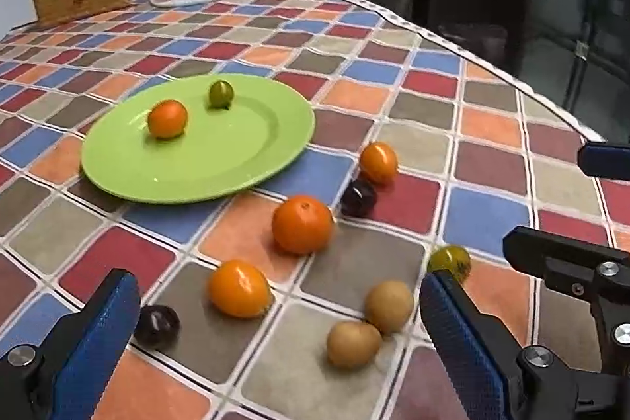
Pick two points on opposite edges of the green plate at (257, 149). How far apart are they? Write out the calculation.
Real size: about 22.0 cm
Edge pixels: (80, 156), (315, 121)
Apparent size = sqrt((315 - 80)^2 + (156 - 121)^2) = 238 px
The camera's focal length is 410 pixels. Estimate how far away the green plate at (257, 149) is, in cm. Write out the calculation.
Depth = focal length * real size / apparent size = 410 * 22.0 / 238 = 37.9 cm
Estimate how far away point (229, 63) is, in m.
0.549
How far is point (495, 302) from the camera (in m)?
0.221
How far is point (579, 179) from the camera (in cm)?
30.9
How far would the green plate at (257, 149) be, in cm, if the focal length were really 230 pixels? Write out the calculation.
Depth = focal length * real size / apparent size = 230 * 22.0 / 238 = 21.3 cm
